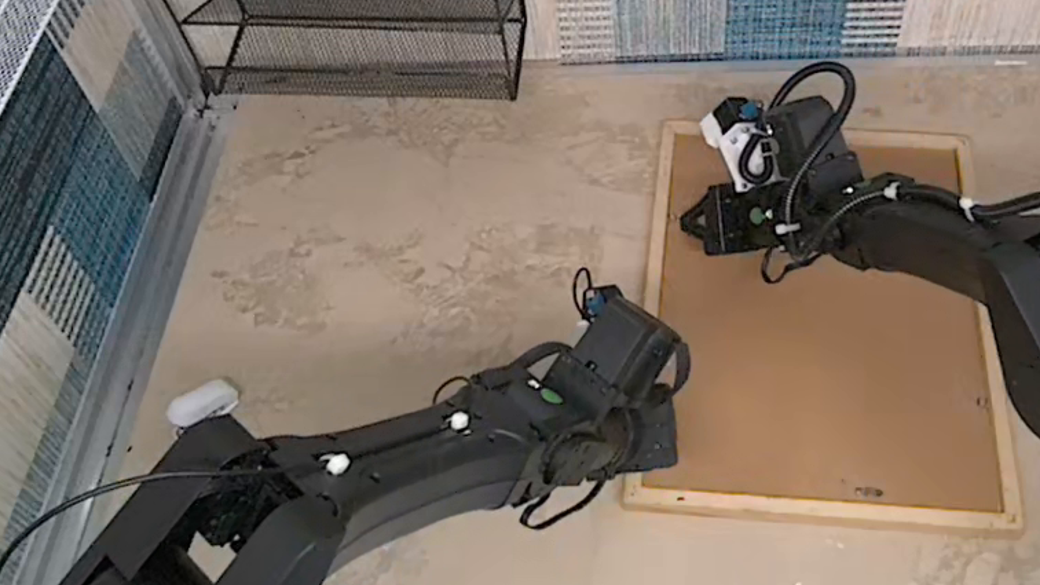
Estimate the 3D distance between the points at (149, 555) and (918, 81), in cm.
96.8
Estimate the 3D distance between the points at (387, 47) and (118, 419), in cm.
49.4
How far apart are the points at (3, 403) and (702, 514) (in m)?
0.609
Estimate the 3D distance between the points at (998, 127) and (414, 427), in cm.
83.3
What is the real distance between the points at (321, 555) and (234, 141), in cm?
83.1
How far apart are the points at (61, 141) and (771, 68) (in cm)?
75.8
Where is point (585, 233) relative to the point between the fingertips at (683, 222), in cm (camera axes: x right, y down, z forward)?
-10.2, 1.3, 2.4
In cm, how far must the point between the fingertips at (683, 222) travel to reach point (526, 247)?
16.4
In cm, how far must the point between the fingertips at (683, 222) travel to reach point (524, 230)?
16.7
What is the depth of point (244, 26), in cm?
116.8
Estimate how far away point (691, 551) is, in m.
0.881
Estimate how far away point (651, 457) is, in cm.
81.3
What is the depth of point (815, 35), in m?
1.255
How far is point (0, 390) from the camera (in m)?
0.897
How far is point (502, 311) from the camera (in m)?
1.037
